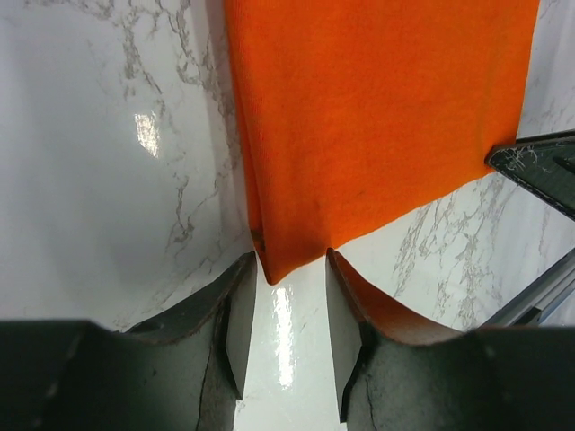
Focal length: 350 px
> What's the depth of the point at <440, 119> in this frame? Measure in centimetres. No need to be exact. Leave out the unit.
19
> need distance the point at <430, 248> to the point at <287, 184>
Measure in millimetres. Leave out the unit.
151
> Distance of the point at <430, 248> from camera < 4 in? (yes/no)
No.
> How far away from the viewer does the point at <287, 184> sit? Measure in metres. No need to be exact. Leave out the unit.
0.14
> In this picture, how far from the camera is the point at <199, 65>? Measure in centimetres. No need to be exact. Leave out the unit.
11
